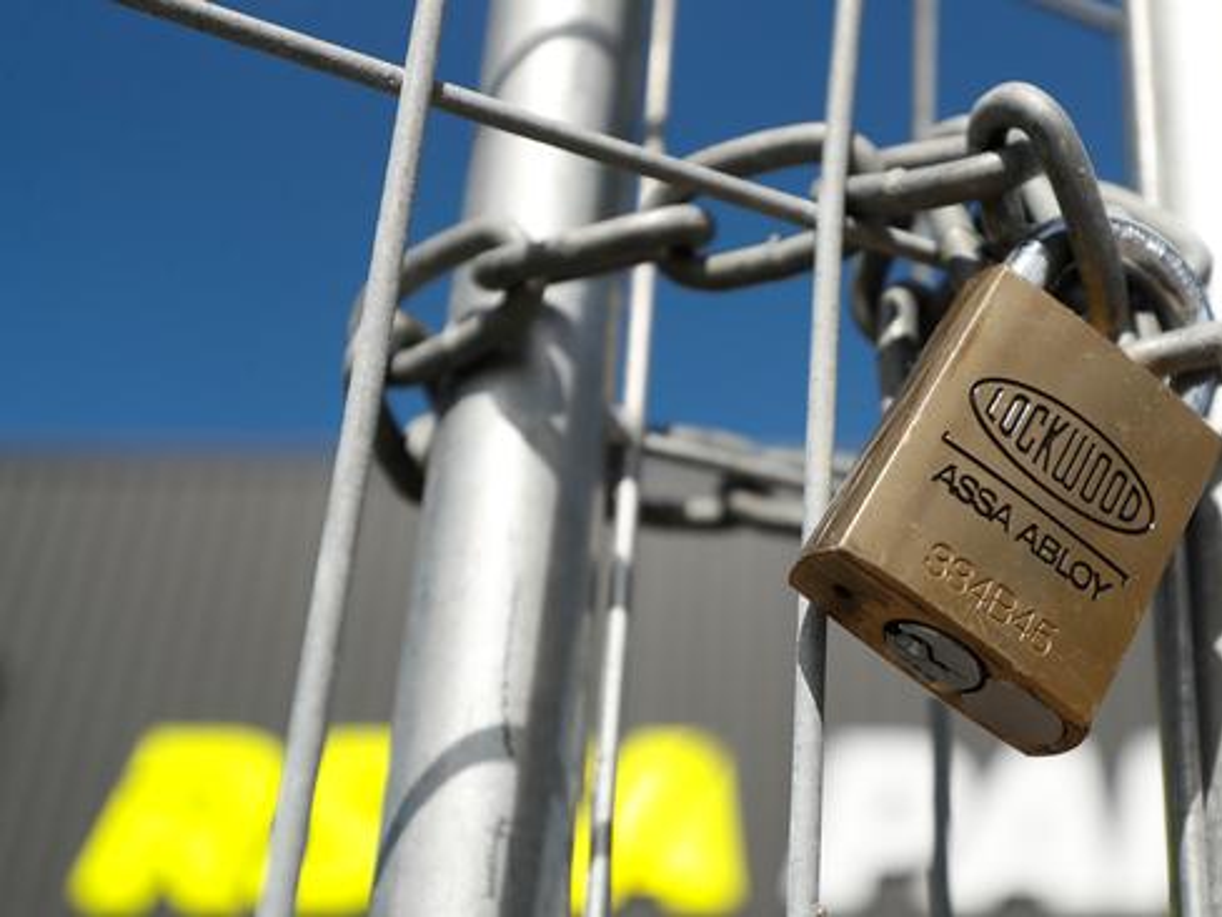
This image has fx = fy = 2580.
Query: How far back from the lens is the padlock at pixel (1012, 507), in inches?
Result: 14.7
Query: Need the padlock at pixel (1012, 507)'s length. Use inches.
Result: 2.8
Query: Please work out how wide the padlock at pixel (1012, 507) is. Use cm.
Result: 4.8
